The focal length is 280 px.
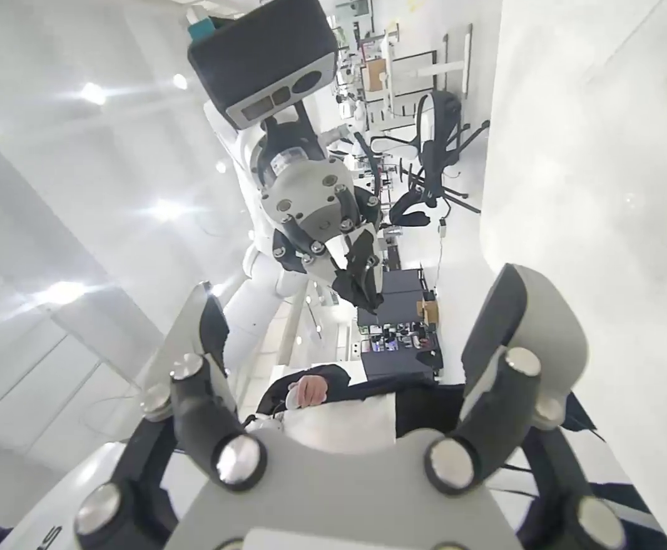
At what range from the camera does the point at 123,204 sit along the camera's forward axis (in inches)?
170.71

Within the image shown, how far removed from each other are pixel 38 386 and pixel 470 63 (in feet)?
19.676

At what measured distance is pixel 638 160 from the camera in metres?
0.174

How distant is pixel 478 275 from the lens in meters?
2.512

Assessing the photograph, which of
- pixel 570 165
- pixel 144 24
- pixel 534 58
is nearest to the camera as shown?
pixel 570 165

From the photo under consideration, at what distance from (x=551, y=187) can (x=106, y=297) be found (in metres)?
5.302

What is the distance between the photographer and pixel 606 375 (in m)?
0.229

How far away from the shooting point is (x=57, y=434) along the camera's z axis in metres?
3.885

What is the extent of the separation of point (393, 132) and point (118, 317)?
4650 mm

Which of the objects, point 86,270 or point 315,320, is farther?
point 315,320

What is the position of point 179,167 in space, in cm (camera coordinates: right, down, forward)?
(-270.9, -191.7, 500.9)

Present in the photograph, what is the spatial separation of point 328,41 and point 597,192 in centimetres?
24.0

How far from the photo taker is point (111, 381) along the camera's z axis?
431.0cm

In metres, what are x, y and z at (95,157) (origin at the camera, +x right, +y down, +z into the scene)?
(-3.346, -1.669, 4.062)

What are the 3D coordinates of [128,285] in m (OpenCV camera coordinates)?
(-3.072, 0.151, 4.383)

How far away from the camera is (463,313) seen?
123.83 inches

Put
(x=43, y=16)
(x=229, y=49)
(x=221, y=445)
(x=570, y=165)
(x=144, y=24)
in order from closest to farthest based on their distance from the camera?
(x=221, y=445)
(x=229, y=49)
(x=570, y=165)
(x=43, y=16)
(x=144, y=24)

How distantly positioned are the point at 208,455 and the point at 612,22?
0.332 metres

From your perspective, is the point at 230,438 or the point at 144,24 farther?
the point at 144,24

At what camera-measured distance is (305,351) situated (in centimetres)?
636.7

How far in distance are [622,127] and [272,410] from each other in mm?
1046

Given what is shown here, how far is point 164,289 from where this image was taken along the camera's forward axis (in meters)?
4.791

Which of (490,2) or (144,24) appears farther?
(144,24)
